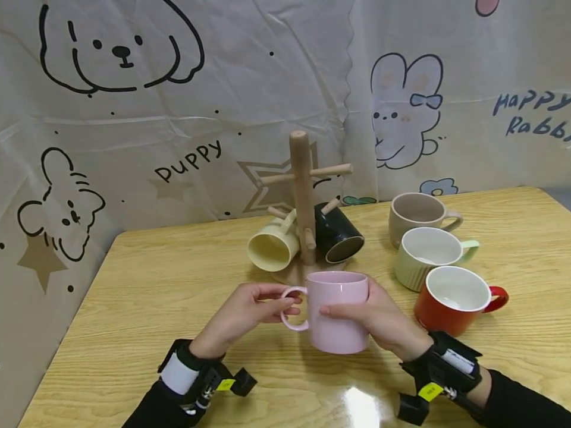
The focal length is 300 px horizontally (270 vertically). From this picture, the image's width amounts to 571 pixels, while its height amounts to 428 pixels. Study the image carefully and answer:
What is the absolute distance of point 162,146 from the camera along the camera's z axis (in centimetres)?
54.7

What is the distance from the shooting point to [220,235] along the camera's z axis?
676 mm

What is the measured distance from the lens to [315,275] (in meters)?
0.393

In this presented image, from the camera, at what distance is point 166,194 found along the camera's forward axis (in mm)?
627

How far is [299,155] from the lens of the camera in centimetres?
38.1

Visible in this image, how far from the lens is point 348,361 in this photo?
1.426 feet

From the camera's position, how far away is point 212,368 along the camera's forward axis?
0.334 m

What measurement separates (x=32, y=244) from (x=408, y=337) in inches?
22.85

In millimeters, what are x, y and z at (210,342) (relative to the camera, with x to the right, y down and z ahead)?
(-84, 160, 331)

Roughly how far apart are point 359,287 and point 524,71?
503mm

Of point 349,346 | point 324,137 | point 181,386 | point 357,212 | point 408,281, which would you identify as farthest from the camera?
point 357,212

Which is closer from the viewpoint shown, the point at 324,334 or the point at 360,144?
the point at 324,334

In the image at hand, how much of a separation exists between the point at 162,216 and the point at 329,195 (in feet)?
1.276

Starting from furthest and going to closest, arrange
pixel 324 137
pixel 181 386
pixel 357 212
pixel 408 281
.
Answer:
pixel 357 212 → pixel 324 137 → pixel 408 281 → pixel 181 386

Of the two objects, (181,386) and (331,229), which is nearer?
(181,386)

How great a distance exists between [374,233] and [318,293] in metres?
0.302

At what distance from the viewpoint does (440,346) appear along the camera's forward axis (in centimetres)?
32.0

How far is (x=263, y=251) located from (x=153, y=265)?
0.276 meters

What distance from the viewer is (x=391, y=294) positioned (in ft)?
1.689

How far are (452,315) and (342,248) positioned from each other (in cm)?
19.0

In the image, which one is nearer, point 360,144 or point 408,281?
point 408,281

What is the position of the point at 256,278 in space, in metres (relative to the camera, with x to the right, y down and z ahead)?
(-0.056, 0.136, 0.560)

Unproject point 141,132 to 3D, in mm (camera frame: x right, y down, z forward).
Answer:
(-259, -162, 523)
